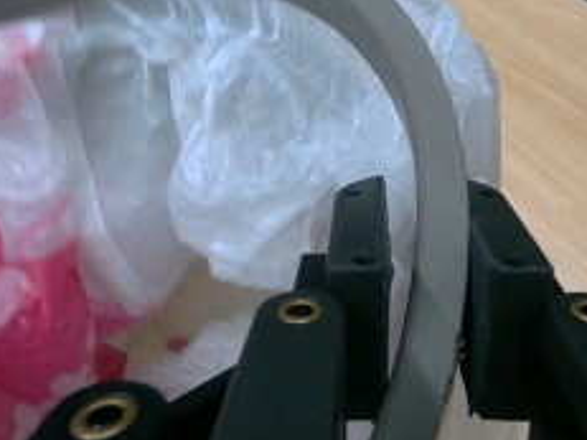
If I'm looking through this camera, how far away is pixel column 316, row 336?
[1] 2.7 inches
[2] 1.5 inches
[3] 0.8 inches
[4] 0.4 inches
1
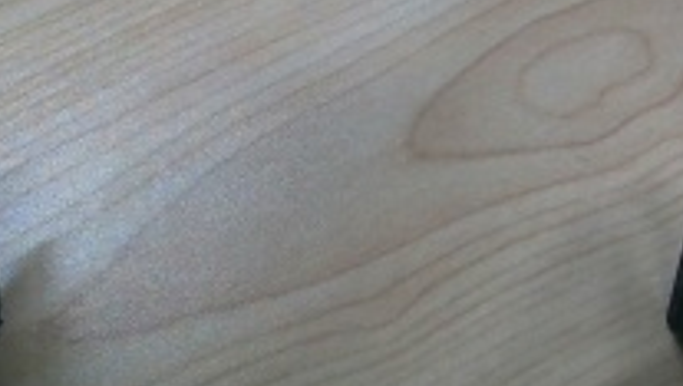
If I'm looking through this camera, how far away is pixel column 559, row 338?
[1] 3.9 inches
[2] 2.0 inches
1
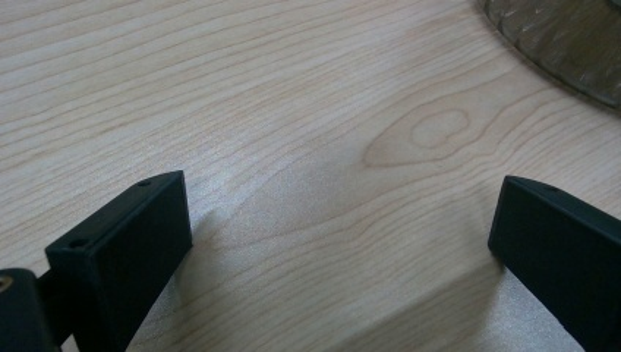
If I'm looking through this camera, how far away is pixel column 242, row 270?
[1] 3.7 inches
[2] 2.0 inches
1
